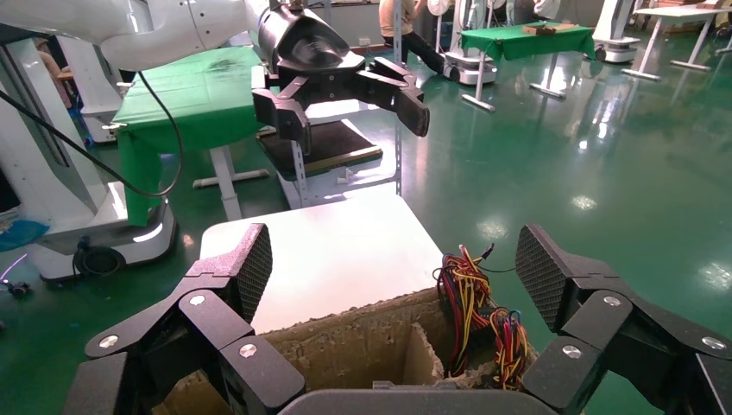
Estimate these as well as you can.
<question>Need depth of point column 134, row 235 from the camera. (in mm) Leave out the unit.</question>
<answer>1762</answer>
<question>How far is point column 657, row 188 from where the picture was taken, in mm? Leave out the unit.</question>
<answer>2195</answer>
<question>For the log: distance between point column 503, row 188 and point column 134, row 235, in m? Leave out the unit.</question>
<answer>2.013</answer>
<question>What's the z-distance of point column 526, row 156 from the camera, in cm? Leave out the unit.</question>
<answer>263.0</answer>
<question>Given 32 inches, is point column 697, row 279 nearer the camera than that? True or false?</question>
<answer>false</answer>
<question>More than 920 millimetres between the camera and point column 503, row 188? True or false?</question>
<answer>true</answer>
